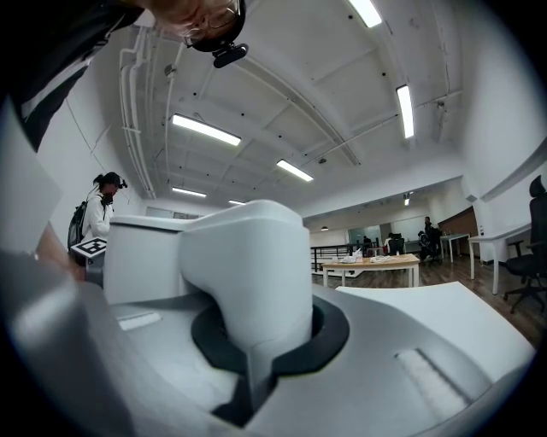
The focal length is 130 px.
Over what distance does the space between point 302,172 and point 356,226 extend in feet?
14.039

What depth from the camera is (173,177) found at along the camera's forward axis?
13.543 feet

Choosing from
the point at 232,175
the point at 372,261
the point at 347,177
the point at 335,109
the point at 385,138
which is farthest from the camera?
the point at 232,175

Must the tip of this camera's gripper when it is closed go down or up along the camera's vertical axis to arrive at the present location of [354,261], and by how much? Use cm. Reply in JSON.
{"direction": "down", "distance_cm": 51.9}

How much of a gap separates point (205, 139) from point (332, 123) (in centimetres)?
298.9

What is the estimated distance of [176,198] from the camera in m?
4.382

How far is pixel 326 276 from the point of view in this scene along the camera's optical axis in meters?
1.522

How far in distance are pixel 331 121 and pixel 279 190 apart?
3800 mm

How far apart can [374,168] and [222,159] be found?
14.655ft

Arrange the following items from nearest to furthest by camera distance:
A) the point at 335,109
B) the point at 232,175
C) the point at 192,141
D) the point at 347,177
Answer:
the point at 335,109, the point at 192,141, the point at 347,177, the point at 232,175

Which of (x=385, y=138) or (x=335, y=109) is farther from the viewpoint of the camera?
(x=385, y=138)

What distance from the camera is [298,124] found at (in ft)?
7.858

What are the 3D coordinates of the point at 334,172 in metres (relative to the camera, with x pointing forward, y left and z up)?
(3.970, -1.936, 1.420)

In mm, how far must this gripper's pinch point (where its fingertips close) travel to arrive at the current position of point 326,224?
6140

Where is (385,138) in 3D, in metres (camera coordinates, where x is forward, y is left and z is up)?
(2.251, -2.615, 1.838)

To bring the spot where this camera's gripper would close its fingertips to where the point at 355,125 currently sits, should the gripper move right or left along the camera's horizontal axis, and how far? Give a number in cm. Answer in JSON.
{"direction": "right", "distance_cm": 167.0}

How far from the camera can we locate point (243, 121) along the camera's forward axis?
233.2 cm

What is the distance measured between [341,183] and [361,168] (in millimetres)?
783

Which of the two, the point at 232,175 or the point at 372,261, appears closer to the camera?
the point at 372,261

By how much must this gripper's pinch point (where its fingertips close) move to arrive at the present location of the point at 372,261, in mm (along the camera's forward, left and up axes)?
(1127, -1105, -480)

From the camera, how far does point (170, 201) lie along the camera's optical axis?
4.208 m

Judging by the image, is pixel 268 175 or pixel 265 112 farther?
pixel 268 175

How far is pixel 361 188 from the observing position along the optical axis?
3.282m

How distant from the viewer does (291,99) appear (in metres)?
1.724

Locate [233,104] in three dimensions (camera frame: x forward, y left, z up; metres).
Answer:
(1.913, 0.803, 2.088)

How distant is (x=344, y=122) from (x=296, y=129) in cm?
103.3

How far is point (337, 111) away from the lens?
1.903 metres
